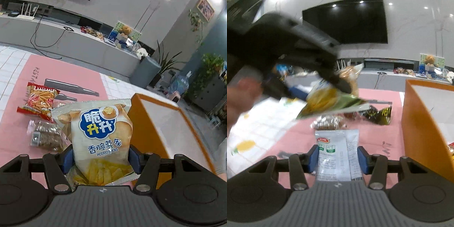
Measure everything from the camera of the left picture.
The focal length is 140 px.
**I need to know which of the grey counter located at (46, 35) and the pink mat located at (65, 72) is farther from the camera.
A) the grey counter
B) the pink mat**
A

**The orange box located at (150, 131) is how far from the pink mat located at (65, 72)?
A) 9 cm
B) 18 cm
C) 5 cm
D) 34 cm**
D

**delta depth the spot at pixel (80, 18) vs the spot at pixel (109, 116)?
A) 120 cm
B) 73 cm
C) 45 cm
D) 27 cm**
A

**How far from the camera would you say the orange box located at (150, 131) is?
A) 26 cm
B) 13 cm
C) 112 cm
D) 54 cm**
A

**I want to know how far the spot at pixel (170, 32) is from the camera.
A) 111 cm
B) 167 cm
C) 49 cm
D) 74 cm**
B

